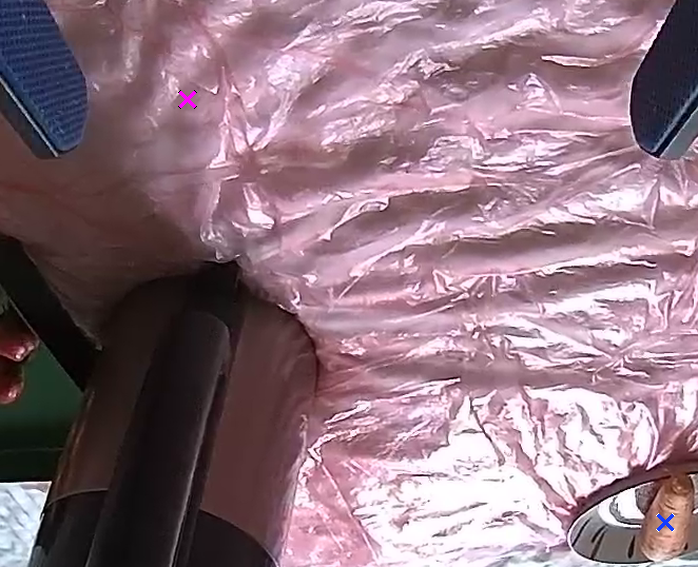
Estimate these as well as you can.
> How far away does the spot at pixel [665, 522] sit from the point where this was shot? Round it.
49 cm
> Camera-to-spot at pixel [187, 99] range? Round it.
26 cm
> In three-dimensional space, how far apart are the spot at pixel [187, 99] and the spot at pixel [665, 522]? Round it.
50 cm
